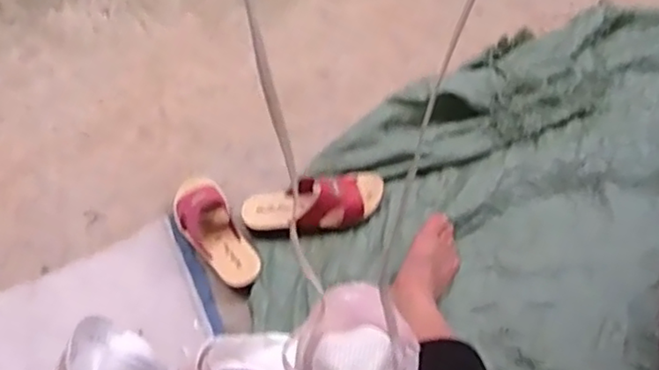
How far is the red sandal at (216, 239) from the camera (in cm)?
102.1
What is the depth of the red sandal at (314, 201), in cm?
104.7
